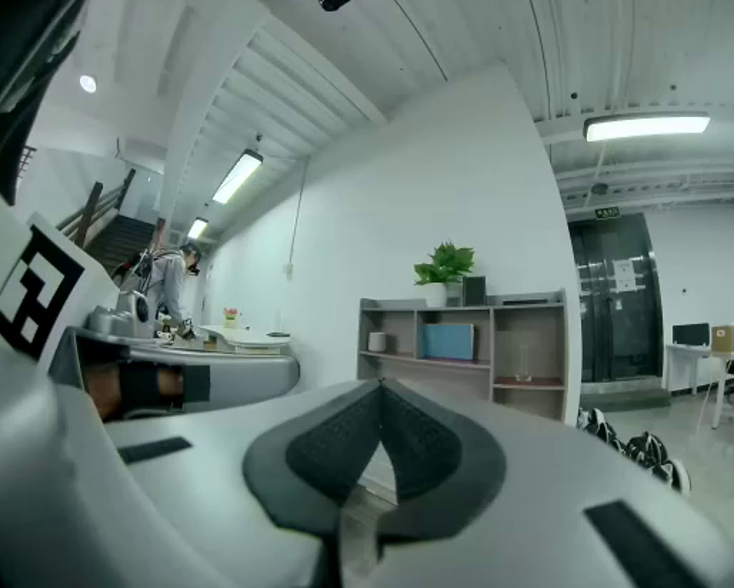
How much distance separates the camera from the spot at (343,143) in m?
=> ~1.7 metres.
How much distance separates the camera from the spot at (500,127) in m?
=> ~0.8 metres.
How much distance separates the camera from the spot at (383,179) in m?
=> ~1.3 metres.
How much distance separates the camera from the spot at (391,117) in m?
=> ~1.3 metres.
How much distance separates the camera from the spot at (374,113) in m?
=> ~1.3 metres.
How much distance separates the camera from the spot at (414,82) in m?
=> ~1.1 metres.
